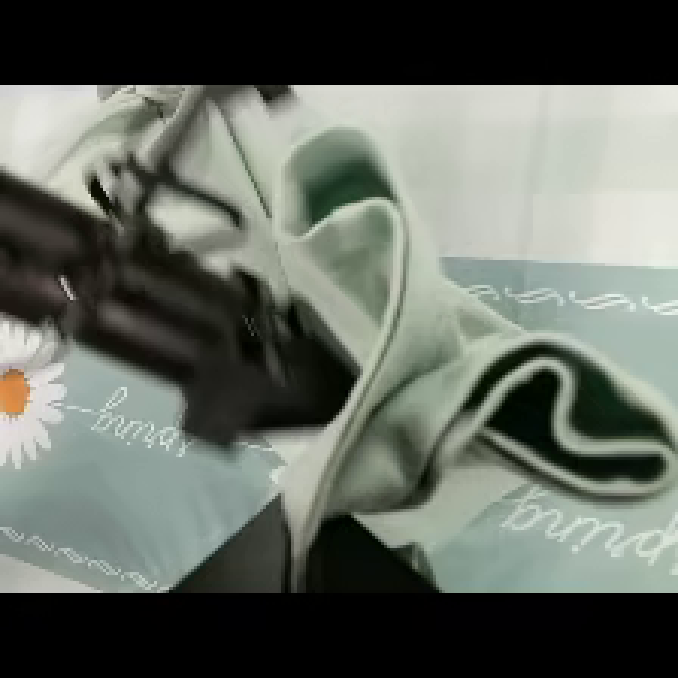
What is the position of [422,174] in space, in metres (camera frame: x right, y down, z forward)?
(0.080, -0.126, 0.432)

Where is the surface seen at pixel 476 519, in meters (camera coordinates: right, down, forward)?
(0.105, 0.082, 0.399)

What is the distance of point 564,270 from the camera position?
387 mm

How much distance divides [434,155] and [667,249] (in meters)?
0.145

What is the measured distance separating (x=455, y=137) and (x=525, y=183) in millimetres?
53

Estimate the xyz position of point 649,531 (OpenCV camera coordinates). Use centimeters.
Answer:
(18.1, 7.9, 35.6)

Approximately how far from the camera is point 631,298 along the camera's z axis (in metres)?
0.370

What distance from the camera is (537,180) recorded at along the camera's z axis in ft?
1.308

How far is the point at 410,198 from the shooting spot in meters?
0.435

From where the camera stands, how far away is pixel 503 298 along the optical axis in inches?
15.81

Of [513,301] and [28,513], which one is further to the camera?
[28,513]

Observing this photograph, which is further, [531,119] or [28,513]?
[28,513]

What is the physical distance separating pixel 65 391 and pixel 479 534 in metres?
0.349

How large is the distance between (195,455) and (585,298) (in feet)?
0.915

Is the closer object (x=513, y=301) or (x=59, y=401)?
(x=513, y=301)

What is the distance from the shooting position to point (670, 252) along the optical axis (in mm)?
363

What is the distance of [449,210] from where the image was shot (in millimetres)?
422

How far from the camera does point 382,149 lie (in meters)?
0.446

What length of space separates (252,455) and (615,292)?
9.71 inches

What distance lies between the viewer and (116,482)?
53.5 centimetres

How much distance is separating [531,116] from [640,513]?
0.229m
